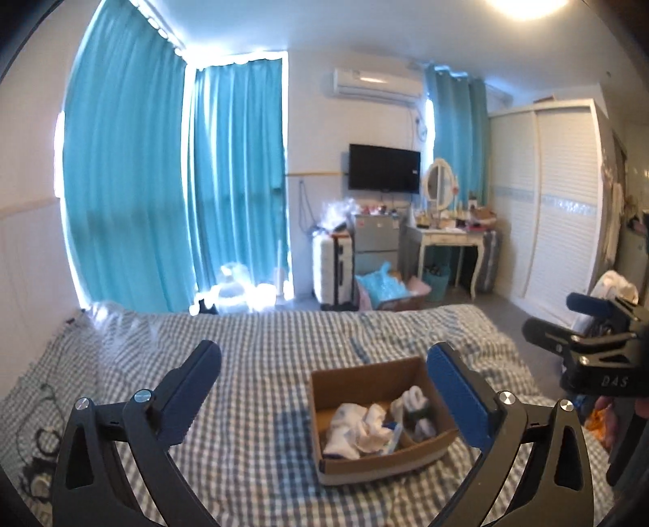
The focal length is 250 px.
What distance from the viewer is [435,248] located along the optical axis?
2.325 meters

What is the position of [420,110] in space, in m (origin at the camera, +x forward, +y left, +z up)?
(1.993, -0.989, 1.638)

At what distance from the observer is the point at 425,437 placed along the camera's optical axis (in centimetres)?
32.8

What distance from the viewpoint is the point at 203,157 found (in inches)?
77.76

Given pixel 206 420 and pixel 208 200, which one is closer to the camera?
pixel 206 420

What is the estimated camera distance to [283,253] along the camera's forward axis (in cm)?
241.8

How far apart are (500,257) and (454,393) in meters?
2.834

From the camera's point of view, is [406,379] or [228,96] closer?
[406,379]

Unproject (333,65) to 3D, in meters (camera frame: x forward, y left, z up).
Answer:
(1.759, -0.108, 1.964)

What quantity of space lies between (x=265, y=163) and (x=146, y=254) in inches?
52.83

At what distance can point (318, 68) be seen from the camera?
5.777 ft

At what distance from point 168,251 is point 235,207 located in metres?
0.789

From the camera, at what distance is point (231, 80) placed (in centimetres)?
174.1

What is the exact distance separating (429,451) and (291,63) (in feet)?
8.772

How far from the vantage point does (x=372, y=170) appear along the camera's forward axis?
82.33 inches

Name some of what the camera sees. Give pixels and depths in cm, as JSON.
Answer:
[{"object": "bed", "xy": [252, 357], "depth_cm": 55.6}, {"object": "cardboard box", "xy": [381, 418], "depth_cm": 34.2}, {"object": "crumpled white cloth", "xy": [359, 422], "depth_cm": 32.7}]

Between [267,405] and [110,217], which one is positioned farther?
[110,217]

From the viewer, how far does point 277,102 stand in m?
1.934
